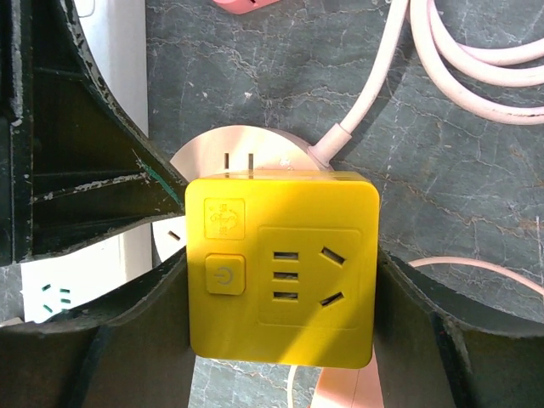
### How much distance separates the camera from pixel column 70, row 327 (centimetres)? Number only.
6.3

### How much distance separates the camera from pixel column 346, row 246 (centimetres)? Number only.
10.9

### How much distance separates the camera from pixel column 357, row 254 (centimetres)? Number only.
10.9

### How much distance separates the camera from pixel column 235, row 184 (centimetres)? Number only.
11.2

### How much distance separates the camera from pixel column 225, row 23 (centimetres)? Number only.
20.2

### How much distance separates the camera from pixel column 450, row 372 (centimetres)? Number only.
6.8

